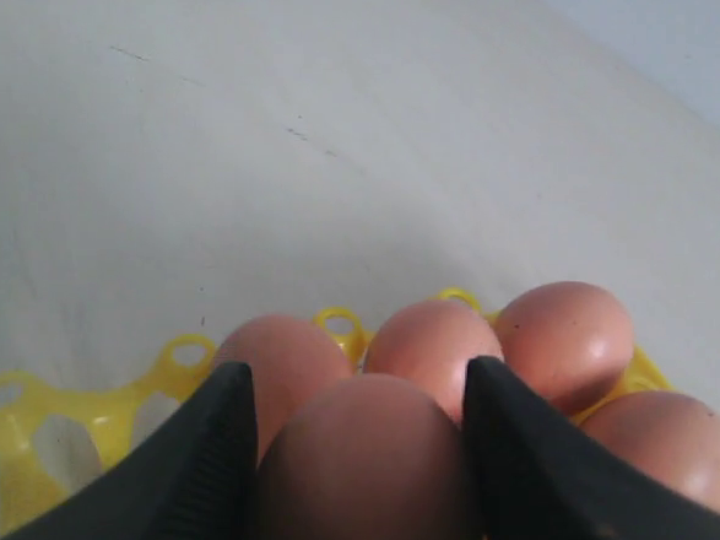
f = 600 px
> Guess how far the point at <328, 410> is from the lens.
That's 105 mm.
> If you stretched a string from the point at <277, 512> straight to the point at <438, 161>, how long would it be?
I'd say 298 mm.
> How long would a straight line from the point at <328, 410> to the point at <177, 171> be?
Best guess: 233 mm.
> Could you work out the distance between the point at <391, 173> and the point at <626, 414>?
Roughly 204 mm.
